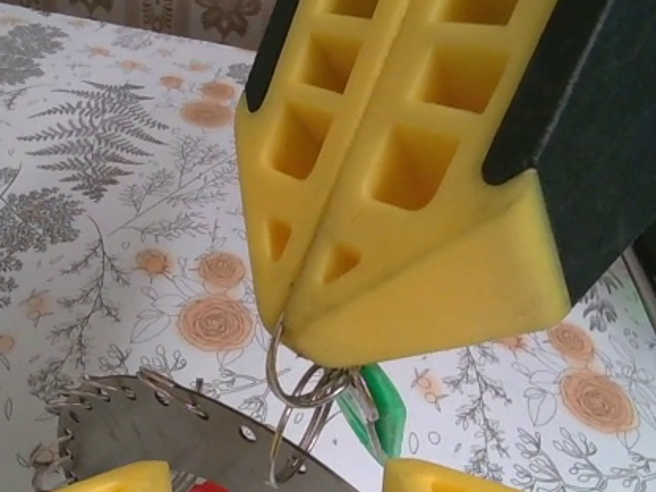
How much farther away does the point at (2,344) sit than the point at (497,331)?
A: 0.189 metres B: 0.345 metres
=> A
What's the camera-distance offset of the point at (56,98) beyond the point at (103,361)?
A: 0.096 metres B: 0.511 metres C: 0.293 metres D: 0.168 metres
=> D
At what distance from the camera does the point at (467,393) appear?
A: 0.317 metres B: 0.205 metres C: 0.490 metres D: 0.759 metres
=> A
